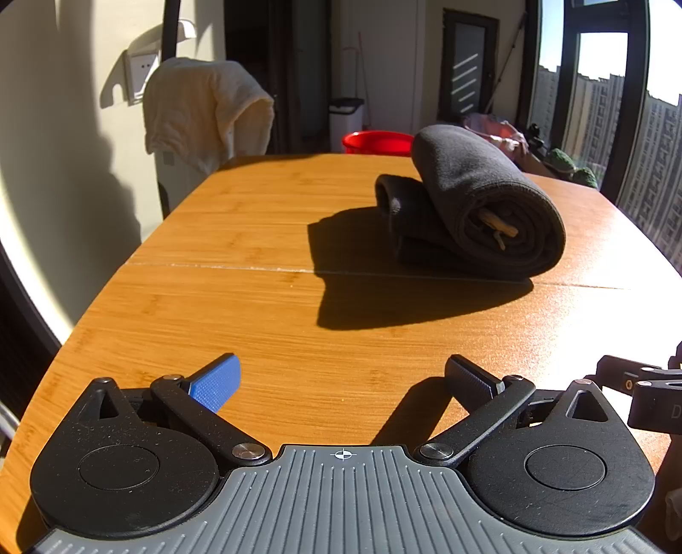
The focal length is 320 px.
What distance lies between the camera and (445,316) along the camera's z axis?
0.190 metres

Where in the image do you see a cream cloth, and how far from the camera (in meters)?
(205, 107), 0.370 meters

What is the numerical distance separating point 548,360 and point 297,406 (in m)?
0.147

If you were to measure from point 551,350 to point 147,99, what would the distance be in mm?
560

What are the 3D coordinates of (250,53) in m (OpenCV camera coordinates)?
(-0.519, -1.283, 1.416)

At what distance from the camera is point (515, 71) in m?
1.840

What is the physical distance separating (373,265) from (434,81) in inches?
97.84

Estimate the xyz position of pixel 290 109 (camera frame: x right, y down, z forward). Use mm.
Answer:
(-291, -949, 1587)

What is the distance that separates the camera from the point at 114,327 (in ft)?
0.577

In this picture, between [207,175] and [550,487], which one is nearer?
[550,487]

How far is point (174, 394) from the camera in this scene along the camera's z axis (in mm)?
82

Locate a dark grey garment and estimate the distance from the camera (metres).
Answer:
(478, 205), 0.188 metres

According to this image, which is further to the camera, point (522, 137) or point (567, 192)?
point (522, 137)

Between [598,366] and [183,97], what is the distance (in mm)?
523

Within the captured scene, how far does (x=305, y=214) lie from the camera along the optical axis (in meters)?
0.290

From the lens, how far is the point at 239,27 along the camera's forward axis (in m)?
1.263

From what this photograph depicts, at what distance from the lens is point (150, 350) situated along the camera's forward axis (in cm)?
16.4

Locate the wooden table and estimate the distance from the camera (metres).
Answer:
[256, 256], 0.239 metres

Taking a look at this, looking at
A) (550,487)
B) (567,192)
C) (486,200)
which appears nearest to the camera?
(550,487)

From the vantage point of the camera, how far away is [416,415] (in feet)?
0.457
